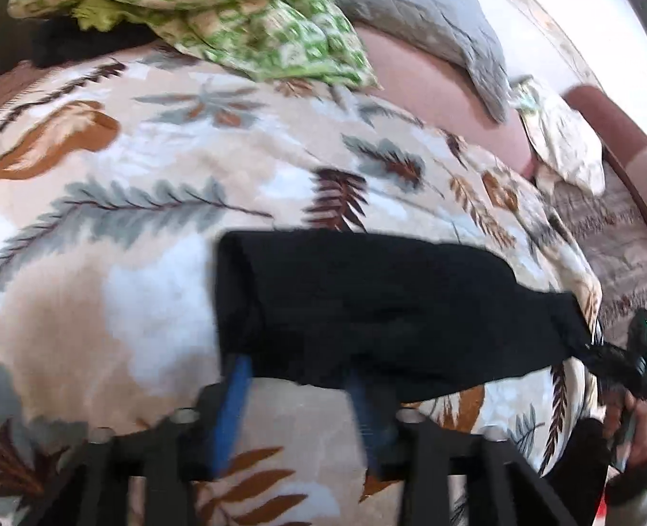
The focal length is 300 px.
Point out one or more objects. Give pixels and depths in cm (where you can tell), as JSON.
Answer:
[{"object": "crumpled green patterned cloth", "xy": [216, 23]}, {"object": "grey quilted pillow", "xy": [431, 32]}, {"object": "black pants", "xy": [374, 306]}, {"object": "leaf-patterned blanket", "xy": [120, 219], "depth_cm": 16.3}]

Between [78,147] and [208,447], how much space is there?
252 mm

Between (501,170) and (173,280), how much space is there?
762mm

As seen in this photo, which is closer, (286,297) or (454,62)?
(286,297)

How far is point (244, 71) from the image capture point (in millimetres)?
357

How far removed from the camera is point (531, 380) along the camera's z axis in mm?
265

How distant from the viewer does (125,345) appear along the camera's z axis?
0.124 meters

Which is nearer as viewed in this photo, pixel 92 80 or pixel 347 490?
pixel 347 490

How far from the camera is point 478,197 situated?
0.465 m

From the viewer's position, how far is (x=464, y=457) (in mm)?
62

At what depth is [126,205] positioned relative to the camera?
0.563 ft

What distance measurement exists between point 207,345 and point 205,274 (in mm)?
46

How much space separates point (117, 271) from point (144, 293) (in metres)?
0.023

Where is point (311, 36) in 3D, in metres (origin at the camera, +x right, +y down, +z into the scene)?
(-0.009, -0.358, 0.363)

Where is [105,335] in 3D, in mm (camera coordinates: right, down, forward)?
(-114, 37, 121)

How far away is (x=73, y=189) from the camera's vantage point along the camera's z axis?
15.2cm

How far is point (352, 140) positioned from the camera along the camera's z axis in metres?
0.369

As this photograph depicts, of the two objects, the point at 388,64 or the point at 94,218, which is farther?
the point at 388,64
